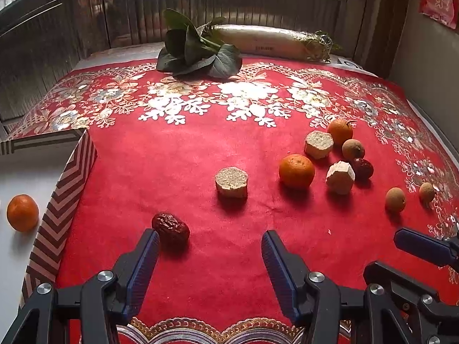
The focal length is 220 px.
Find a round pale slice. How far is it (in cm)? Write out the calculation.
Position in the image: (231, 182)
Edges: (230, 198), (232, 166)
Size in the image = √((232 − 230)² + (198 − 166)²) = 32 px
Real size ≈ 2.7 cm
Distance = focal length × real size / size in the image = 220 × 2.7 / 32 = 18.6 cm
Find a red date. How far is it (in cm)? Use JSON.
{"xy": [170, 227], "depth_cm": 14.6}
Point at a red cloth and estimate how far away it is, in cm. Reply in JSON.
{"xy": [212, 149], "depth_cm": 21.8}
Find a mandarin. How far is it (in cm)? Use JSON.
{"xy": [22, 212], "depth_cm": 13.8}
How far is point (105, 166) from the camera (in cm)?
20.3
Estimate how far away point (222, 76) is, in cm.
31.1
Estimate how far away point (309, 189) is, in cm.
18.7
